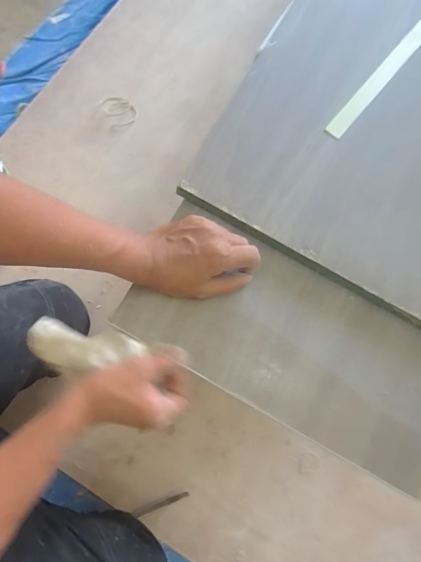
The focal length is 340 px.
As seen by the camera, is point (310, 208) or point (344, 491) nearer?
point (310, 208)

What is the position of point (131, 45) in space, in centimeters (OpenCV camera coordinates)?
(-20.0, -55.2, 84.8)

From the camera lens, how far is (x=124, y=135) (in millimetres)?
792

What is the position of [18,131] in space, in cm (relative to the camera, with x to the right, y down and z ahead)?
(-43.6, -33.2, 74.3)

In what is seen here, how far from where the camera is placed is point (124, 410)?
1.060 feet

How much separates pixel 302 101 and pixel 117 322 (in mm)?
367

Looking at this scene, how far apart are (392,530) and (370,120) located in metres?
0.680

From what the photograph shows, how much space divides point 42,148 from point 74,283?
31.9 centimetres

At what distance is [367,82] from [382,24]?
0.103 metres

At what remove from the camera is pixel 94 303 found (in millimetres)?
665

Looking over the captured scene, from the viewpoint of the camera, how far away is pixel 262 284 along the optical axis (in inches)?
17.04

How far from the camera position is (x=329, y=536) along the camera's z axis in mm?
624

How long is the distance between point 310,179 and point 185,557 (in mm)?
644

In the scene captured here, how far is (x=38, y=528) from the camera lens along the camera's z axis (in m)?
0.368

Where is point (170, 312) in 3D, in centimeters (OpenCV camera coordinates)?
(-5.3, 3.9, 40.7)

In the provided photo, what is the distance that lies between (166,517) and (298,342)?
1.387 ft

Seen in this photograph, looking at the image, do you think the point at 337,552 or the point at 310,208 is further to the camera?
the point at 337,552

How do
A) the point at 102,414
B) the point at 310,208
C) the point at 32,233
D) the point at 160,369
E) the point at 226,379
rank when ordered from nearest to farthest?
the point at 32,233
the point at 102,414
the point at 160,369
the point at 226,379
the point at 310,208

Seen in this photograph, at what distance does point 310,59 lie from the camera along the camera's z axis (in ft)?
1.664

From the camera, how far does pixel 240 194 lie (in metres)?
0.439

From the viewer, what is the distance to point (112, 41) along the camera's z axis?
0.840 m

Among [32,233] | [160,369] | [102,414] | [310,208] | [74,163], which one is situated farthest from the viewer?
[74,163]
